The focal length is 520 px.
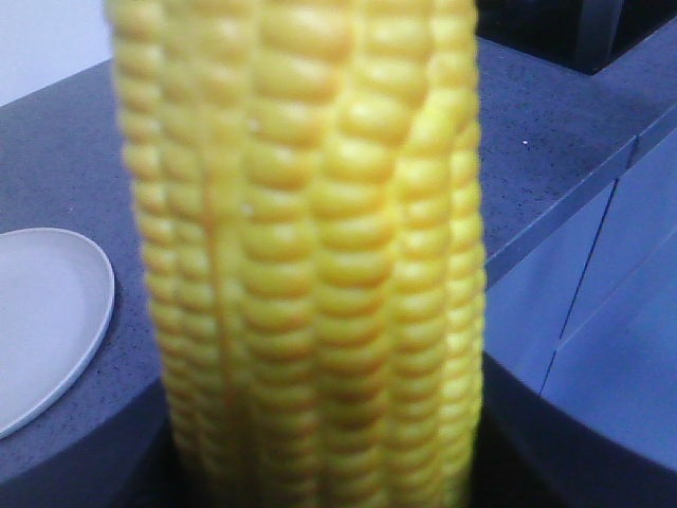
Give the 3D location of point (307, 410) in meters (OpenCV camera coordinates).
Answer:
(-0.003, 0.024, 0.072)

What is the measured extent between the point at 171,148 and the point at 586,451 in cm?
6.7

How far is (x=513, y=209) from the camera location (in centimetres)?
48.7

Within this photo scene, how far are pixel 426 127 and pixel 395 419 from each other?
0.135 feet

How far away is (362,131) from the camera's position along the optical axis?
0.204 ft

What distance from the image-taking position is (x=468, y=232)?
0.076m

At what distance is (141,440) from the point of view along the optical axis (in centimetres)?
7.6

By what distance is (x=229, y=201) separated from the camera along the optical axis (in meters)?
0.065

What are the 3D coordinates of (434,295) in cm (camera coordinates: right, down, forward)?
(1.5, 0.9, 7.2)

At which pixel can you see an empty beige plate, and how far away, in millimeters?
(41, 308), 432 millimeters

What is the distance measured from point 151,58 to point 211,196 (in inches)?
0.72

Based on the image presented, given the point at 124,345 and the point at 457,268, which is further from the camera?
the point at 124,345

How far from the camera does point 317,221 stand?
65mm

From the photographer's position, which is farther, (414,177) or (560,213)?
(560,213)

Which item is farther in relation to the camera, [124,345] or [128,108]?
[124,345]

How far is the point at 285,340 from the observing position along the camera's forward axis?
69 millimetres

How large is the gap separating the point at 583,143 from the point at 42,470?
1.868 ft

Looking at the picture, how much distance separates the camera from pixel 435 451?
3.13 inches
